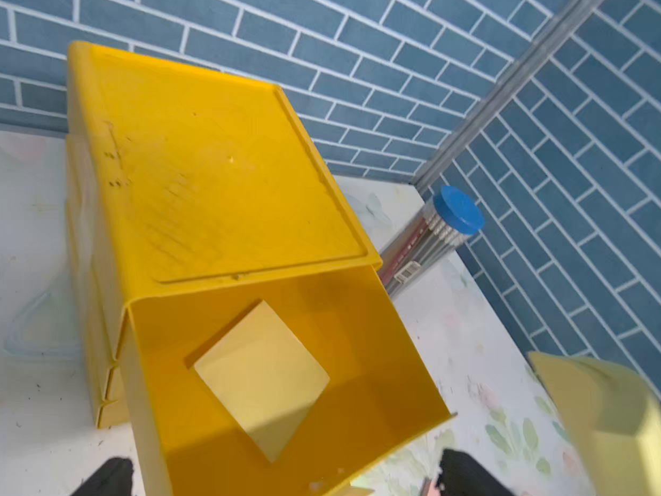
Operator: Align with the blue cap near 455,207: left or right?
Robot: right
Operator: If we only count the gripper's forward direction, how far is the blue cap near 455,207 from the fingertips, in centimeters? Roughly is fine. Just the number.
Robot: 35
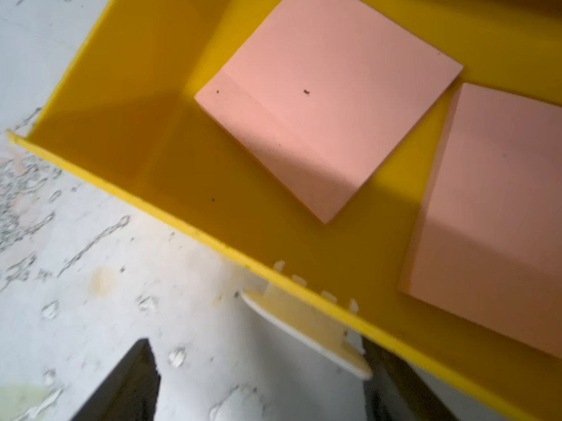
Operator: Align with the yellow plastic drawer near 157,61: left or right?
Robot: left
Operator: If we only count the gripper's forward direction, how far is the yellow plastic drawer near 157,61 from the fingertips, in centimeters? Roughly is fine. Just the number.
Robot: 8
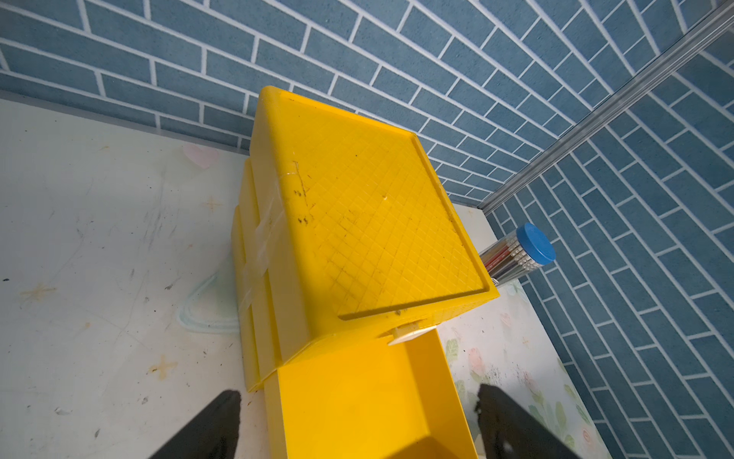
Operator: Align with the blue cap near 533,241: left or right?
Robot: right
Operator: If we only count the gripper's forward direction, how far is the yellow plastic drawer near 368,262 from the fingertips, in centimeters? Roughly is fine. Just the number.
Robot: 9
